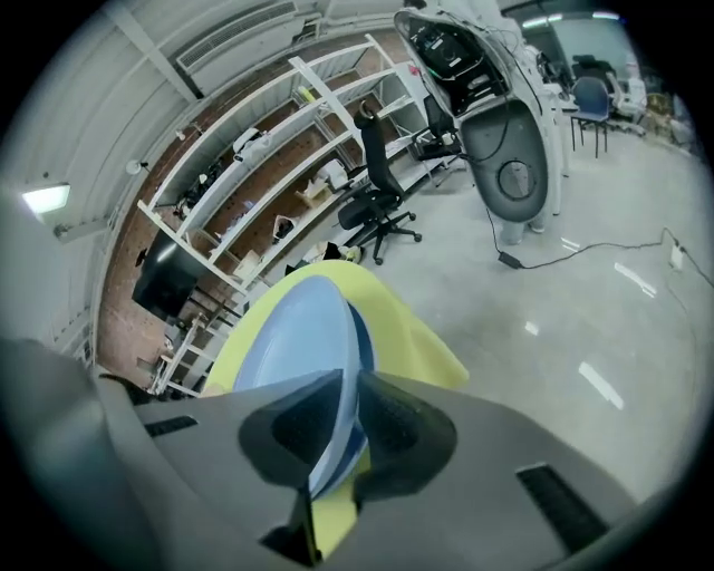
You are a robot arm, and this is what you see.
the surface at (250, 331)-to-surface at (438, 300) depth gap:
495 mm.
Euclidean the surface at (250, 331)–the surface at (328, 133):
2390 mm.
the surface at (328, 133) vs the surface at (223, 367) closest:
The surface at (223, 367).
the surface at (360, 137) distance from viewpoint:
1319 mm.
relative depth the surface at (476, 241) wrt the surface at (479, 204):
-172 mm.
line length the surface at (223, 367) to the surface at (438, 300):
1010 mm.
